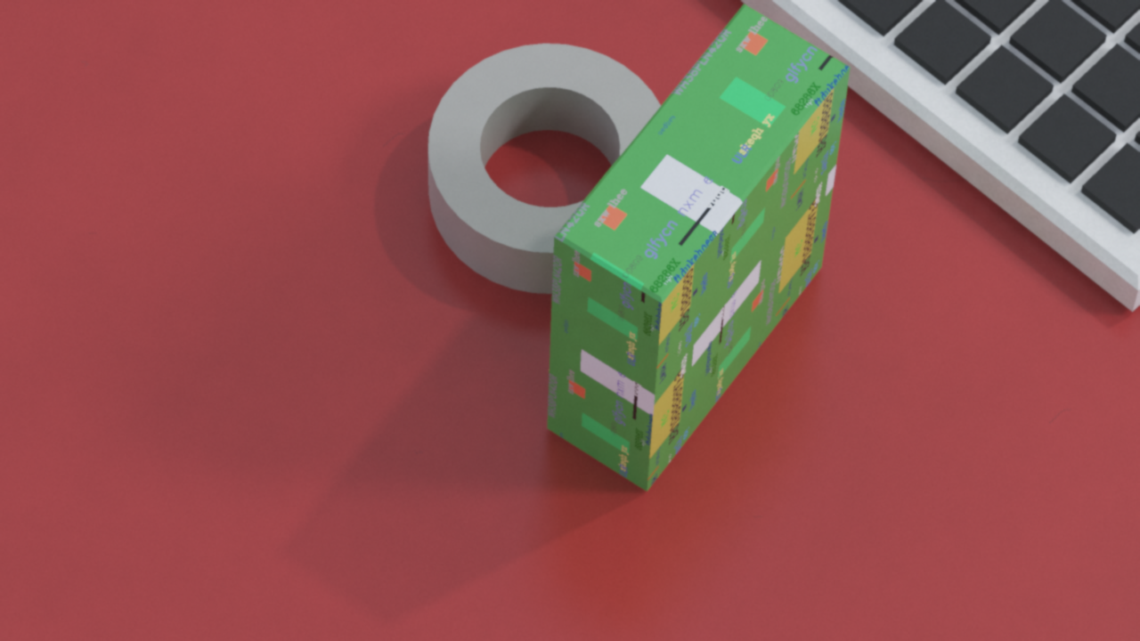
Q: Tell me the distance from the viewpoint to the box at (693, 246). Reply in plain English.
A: 92.8cm, roughly.
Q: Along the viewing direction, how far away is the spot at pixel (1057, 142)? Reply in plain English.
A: Estimated at 102.5cm.
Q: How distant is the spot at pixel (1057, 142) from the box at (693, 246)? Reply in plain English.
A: They're about 13.2cm apart.
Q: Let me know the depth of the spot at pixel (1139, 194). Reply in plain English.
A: Maybe 101.9cm.
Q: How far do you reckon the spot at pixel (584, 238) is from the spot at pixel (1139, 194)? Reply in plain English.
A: They're about 15.6cm apart.
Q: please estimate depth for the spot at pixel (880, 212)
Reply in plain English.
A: The camera is 103.5cm from the spot at pixel (880, 212).
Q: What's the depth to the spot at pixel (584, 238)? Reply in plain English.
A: 92.8cm or so.
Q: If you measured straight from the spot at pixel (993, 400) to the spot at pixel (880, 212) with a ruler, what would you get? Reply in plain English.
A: The distance is about 5.4cm.
